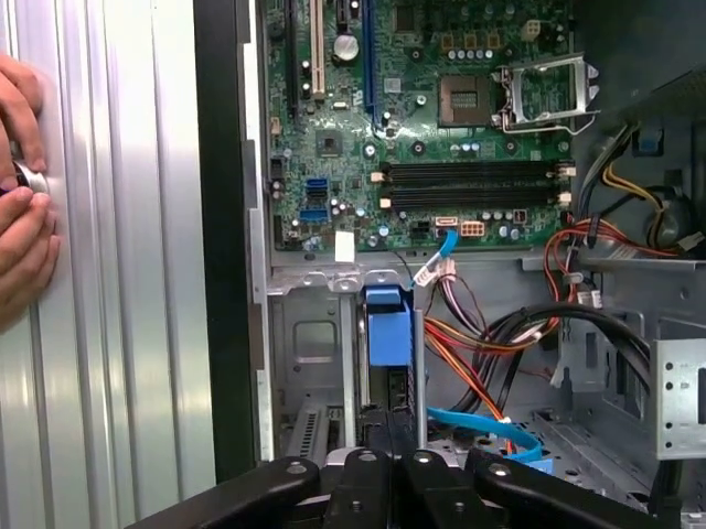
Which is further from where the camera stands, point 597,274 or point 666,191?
point 666,191

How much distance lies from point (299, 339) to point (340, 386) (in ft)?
0.17

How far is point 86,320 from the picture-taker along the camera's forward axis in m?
0.37

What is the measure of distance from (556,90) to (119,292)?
40.1 cm

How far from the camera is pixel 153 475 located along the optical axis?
0.38 m

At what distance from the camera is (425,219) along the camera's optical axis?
13.88 inches

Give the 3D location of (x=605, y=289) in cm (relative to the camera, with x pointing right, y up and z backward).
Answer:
(18.4, -1.4, -31.6)

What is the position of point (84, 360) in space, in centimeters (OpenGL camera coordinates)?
(-23.2, -7.8, -37.3)

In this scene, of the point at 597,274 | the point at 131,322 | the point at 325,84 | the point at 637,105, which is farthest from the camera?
the point at 131,322

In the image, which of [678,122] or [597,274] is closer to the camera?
[597,274]

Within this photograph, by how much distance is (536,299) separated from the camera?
14.53 inches

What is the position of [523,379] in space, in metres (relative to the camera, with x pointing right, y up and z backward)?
(0.148, -0.095, -0.376)

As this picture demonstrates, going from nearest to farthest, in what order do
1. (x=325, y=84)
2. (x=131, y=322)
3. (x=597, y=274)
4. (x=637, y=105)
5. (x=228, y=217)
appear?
(x=228, y=217), (x=637, y=105), (x=597, y=274), (x=325, y=84), (x=131, y=322)

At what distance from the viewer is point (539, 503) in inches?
3.93

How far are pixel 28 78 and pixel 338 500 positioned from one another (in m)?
0.42

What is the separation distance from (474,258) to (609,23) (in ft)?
0.64

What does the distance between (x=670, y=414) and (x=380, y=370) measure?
146mm

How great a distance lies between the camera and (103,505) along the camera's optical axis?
37.7 centimetres

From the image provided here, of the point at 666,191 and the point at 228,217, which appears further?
the point at 666,191

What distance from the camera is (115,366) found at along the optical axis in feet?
1.22

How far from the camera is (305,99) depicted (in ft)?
1.14

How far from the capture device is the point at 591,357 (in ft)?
1.04

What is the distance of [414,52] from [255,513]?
0.35m
